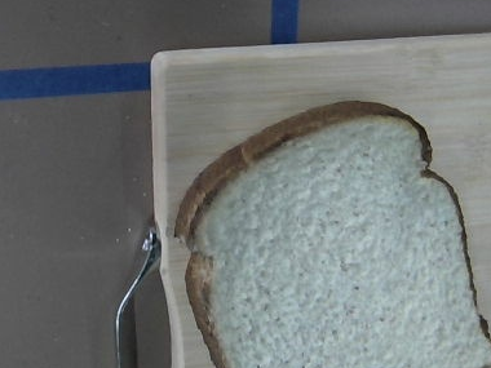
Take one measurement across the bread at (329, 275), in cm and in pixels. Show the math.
Real size: about 10.3 cm
Opposite edges: (201, 329), (461, 220)
Size in the image = sqrt((461 - 201)^2 + (329 - 220)^2) = 282 px
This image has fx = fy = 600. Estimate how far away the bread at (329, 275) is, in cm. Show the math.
Distance = focal length * real size / size in the image = 600 * 10.3 / 282 = 21.9 cm
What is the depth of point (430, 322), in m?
0.23
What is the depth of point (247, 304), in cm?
21.7
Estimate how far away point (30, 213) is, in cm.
21.6
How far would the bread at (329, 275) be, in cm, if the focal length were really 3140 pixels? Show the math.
Distance = focal length * real size / size in the image = 3140 * 10.3 / 282 = 114.7 cm
